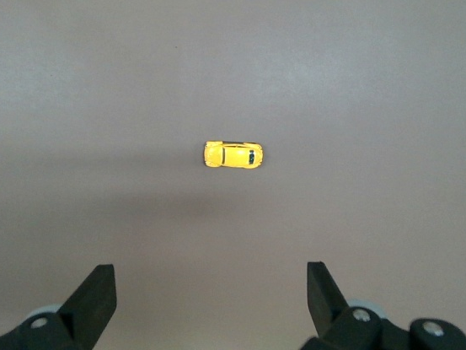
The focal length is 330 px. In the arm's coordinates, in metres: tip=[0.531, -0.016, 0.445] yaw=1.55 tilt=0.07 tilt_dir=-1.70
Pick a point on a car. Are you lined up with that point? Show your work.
Car: at (233, 154)
Spot straight below the gripper: (241, 157)
Error right in the image ~ -0.013 m
Error up in the image ~ 0.006 m
Image right, in the arm's axes = (cos(yaw), sin(yaw)) = (cos(1.55), sin(1.55)) = (0.021, 1.000)
Image up, in the arm's axes = (-sin(yaw), cos(yaw)) = (-1.000, 0.021)
Move = error right * image right + error up * image up = -0.013 * (0.021, 1.000) + 0.006 * (-1.000, 0.021) = (-0.006, -0.013) m
New position = tip + move = (0.531, -0.016) + (-0.006, -0.013) = (0.525, -0.029) m
Distance to move = sqrt((-0.006)**2 + (-0.013)**2) = 0.014 m
Lined up (within 0.02 m)? 0.014 < 0.02, so yes
